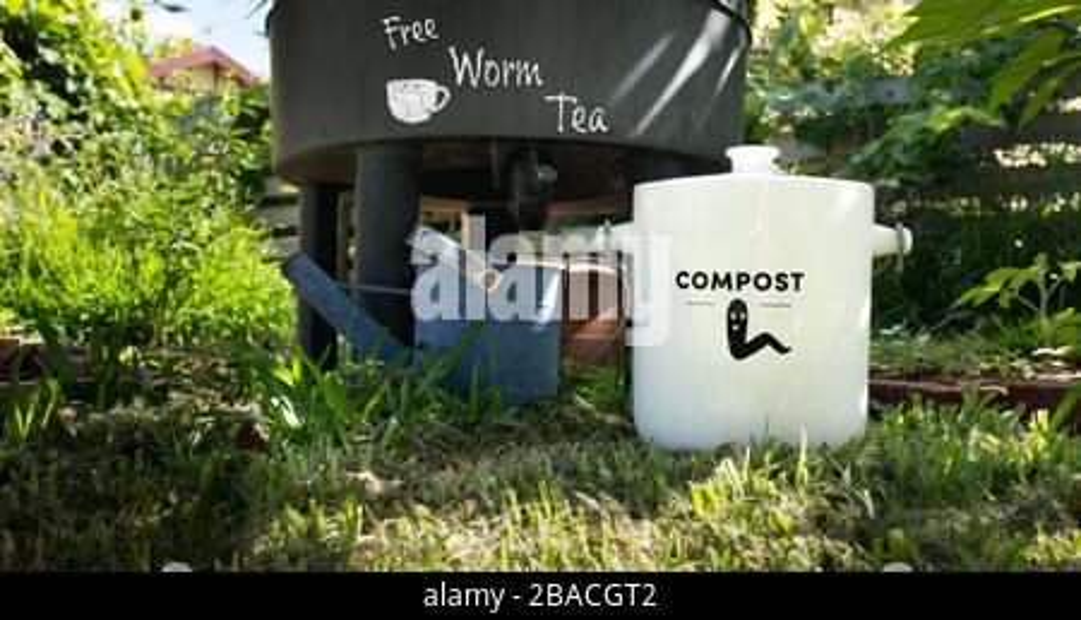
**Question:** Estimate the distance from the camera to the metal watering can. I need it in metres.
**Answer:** 1.59 metres.

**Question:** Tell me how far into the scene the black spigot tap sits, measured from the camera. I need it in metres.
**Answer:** 1.61 metres.

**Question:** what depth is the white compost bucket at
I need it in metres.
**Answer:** 1.36 metres.

